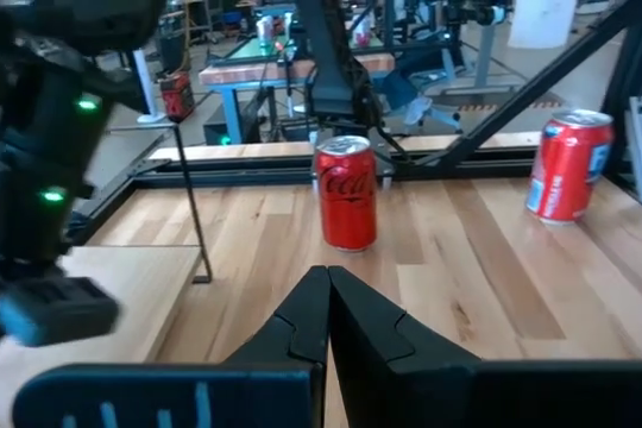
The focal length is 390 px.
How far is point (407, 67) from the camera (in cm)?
272.2
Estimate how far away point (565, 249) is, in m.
0.424
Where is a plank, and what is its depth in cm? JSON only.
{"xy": [144, 274], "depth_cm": 38.2}
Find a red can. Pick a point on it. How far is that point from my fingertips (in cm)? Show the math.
Where the fingertips would meet: pixel (329, 285), depth ≈ 11.0 cm
Red can: pixel (578, 132), depth ≈ 40.9 cm
Ahead = object depth - fingertip depth = 40.9 - 11.0 = 29.9 cm
Right of the fingertips ≈ 29.5 cm
Down from the fingertips ≈ -11.0 cm
Straight-line distance = √(ahead² + right² + down²) = √(29.9² + 29.5² + (-11.0)²) = 43.4 cm
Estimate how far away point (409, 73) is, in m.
2.794
